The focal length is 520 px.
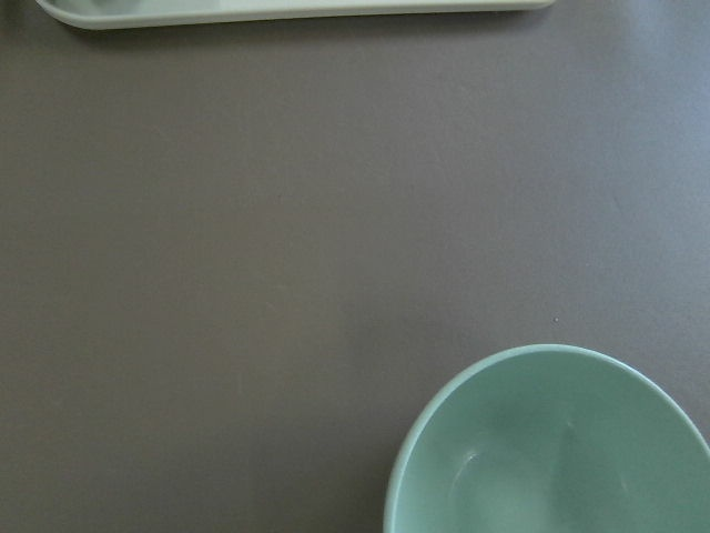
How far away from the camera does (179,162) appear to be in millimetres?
246

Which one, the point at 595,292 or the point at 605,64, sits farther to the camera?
the point at 605,64

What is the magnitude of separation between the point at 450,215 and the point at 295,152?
0.085 meters

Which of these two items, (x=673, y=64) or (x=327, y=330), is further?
(x=673, y=64)

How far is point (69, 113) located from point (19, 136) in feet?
0.078

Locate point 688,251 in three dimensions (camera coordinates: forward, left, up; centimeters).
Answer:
(28.5, -18.4, 1.0)

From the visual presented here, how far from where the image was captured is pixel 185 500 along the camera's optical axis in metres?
0.208

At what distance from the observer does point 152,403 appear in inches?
8.50

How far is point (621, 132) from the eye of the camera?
0.298m

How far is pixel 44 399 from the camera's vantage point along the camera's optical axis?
209 millimetres

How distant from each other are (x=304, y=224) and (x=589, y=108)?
182mm

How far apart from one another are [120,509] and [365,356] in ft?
0.383

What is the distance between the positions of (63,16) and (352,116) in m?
0.147

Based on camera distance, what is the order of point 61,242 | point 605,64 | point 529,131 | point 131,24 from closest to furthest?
point 61,242, point 131,24, point 529,131, point 605,64

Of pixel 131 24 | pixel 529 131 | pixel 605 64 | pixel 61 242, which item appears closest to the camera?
pixel 61 242

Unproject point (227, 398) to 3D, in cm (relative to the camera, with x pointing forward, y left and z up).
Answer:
(22.2, 5.5, -5.5)

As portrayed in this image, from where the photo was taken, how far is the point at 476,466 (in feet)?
0.747

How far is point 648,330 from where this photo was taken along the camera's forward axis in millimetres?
267

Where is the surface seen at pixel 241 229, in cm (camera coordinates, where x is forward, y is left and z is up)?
(24.3, 5.4, 1.9)

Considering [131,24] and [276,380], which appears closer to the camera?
[276,380]

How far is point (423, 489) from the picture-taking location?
0.213 metres

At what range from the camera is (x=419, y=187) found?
26.5 cm

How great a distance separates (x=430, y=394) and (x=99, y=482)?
143mm
